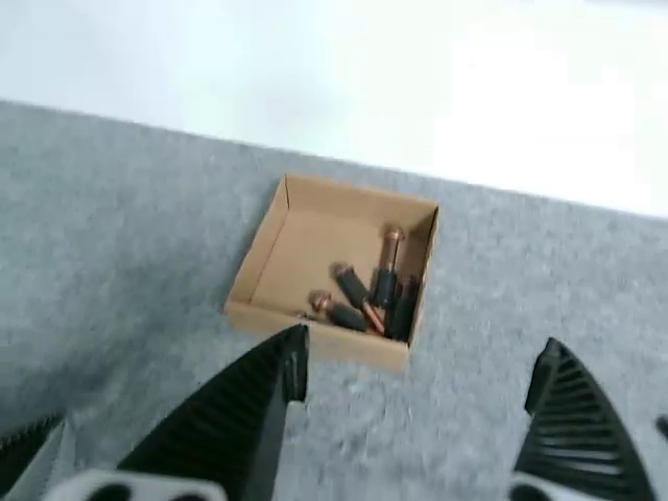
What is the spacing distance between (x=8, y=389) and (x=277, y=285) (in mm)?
237

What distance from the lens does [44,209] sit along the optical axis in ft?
1.648

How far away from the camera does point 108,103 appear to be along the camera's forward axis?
0.564 meters

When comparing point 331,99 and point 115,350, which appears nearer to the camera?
point 115,350

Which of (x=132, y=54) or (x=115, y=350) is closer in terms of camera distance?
(x=115, y=350)

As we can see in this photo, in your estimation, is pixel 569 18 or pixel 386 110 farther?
pixel 386 110

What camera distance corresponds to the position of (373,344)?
0.363 meters

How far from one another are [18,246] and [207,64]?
0.265 m

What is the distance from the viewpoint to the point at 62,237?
0.481 metres

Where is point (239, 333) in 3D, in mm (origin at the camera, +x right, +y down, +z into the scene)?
(-96, 73, 420)

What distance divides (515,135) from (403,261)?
163 millimetres

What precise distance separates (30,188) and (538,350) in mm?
547

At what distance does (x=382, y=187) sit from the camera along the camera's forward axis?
20.39 inches

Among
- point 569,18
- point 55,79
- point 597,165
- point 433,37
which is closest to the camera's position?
point 569,18

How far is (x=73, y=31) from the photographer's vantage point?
48.8cm

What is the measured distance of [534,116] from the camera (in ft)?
1.426

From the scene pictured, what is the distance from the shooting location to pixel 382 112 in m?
0.474

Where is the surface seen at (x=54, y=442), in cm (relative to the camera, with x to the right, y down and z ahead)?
(-16.2, 10.6, 26.1)

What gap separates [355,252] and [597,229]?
24.9cm

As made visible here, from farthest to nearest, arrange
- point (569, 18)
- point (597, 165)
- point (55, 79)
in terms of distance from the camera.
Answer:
point (55, 79) → point (597, 165) → point (569, 18)

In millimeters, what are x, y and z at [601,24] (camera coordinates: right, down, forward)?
(193, -172, 357)

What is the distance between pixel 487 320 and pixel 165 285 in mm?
302

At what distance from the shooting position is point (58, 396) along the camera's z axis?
15.28 inches
